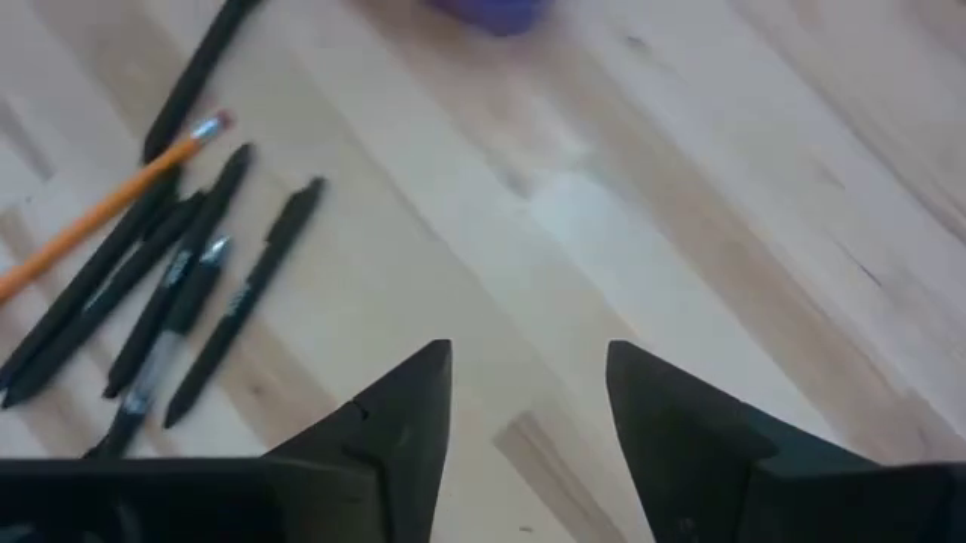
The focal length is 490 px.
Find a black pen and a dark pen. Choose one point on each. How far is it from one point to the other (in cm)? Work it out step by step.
Black pen: pixel (299, 205), depth ≈ 25.0 cm
Dark pen: pixel (145, 331), depth ≈ 24.3 cm
Offset in the image plane ≈ 9.8 cm
Depth offset = 25.0 − 24.3 = 0.7 cm
Straight-line distance = √(offset in the image plane² + depth offset²) = √(9.8² + 0.7²) = 9.8 cm
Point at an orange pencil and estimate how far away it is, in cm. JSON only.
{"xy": [186, 148], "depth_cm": 25.5}
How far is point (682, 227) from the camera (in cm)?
24.9
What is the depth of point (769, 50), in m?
0.26
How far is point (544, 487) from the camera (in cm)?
23.9
